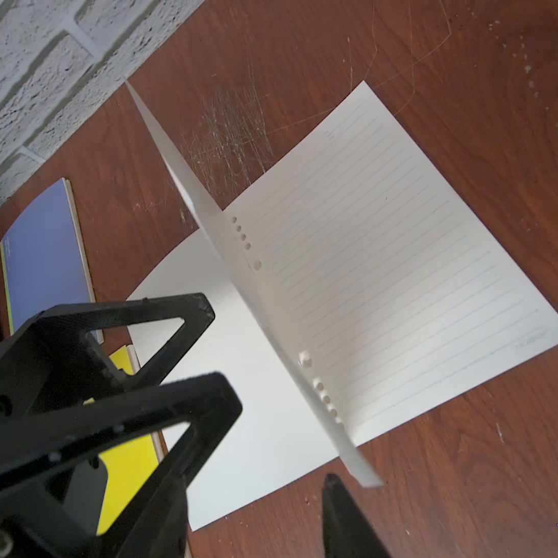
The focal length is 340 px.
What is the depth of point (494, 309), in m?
0.212
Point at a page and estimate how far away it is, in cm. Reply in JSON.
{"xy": [418, 311], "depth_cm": 23.2}
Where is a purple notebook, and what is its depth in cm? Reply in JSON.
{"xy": [44, 258], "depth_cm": 42.1}
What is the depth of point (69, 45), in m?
0.395
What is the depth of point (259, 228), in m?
0.296
